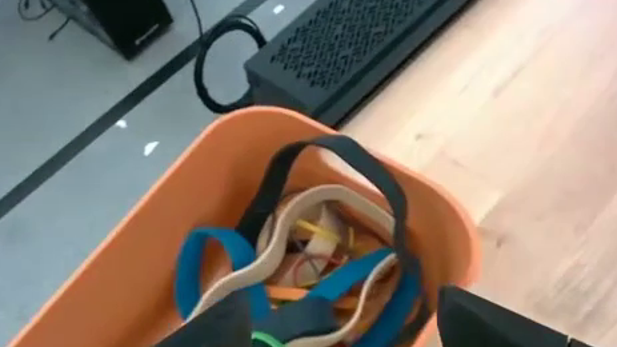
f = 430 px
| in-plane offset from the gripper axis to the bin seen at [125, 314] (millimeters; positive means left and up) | (105, -68) |
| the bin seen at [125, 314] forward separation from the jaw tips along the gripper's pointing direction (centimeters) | 10 |
